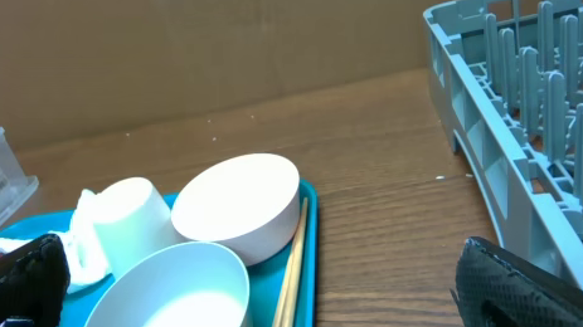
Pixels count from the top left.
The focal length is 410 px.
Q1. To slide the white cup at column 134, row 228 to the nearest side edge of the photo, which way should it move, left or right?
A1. left

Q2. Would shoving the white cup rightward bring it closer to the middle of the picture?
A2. yes

